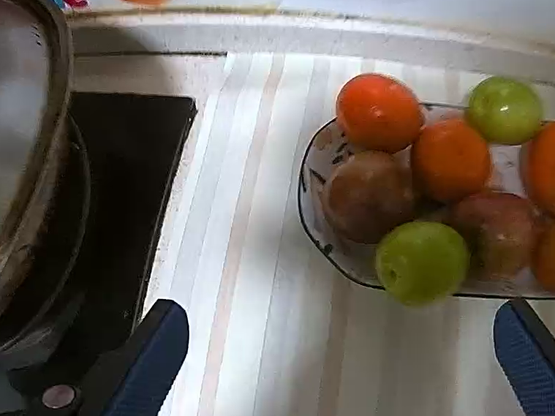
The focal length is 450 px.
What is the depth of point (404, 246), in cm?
26.1
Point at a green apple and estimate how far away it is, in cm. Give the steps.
Position in the image: (423, 259)
Edges: (378, 279), (466, 243)
Size in the image = sqrt((466 - 378)^2 + (279 - 243)^2) = 95 px
Real size: about 5.9 cm
Depth = focal length * real size / size in the image = 450 * 5.9 / 95 = 27.9 cm
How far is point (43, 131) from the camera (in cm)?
20.3
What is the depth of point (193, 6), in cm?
38.9
